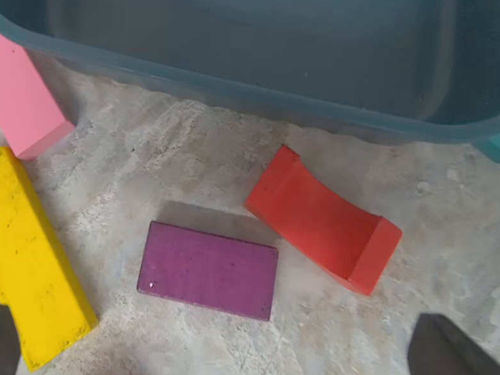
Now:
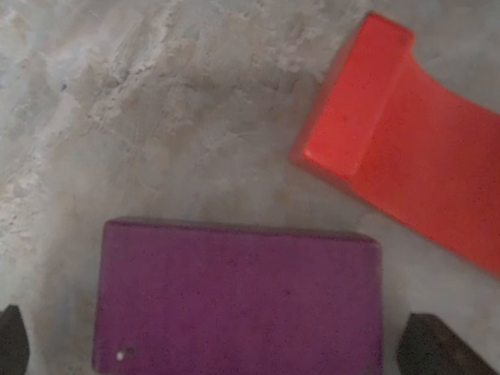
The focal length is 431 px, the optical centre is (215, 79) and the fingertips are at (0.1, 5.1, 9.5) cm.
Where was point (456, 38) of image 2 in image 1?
[333, 157]
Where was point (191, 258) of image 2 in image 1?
[189, 244]
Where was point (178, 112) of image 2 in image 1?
[191, 172]
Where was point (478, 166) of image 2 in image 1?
[326, 220]
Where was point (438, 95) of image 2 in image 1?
[315, 185]
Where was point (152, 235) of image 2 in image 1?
[172, 230]
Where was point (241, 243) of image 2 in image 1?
[214, 241]
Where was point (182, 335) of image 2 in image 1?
[181, 278]
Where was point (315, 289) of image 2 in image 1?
[245, 266]
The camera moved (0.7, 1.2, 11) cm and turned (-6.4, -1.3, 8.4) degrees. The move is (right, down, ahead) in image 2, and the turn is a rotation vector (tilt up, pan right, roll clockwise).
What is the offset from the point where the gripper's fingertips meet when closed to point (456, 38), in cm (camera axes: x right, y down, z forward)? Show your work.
Match in image 1: (333, 157)
Lens distortion: small
Corrected for the turn = (333, 157) rotated by (6.4, 1.3, -8.4) degrees = (349, 90)
Shift in x = 349 − 456 = -107 px
Pixels from centre = 349 − 215 = 134 px
Depth = (focal length × move right − pixels from centre × move ahead) / shift = (431 × 0.7 − 134 × 11) / (-107) = (301.7 − 1474) / (-107) = -1172.3 / (-107) = 11.0 cm
Right of the camera = (x − centre x) × depth / focal length = (456 − 215) × 11.0 / 431 = 6.2 cm
Down from the camera = (y − centre y) × depth / focal length = (38 − 79) × 11.0 / 431 = -1.0 cm
Offset = (right, down, depth) − fingertips = (6.2, -1.0, 11.0) − (0.1, 5.1, 9.5) = (6.1, -6.1, 1.5) cm
Would closing now pinch that exact spot? no
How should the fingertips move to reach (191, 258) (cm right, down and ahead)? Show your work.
Match in image 1: (189, 244)
Lens distortion: small, but non-square pixels can throw off triangulation
Depth by eye ≈ 9.3 cm
Right of the camera ≈ -0.5 cm
Down from the camera ≈ 3.6 cm
Offset = (right, down, depth) − fingertips = (-0.5, 3.6, 9.3) − (0.1, 5.1, 9.5) = (-0.6, -1.5, -0.2) cm
Would closing now pinch that exact spot? maybe
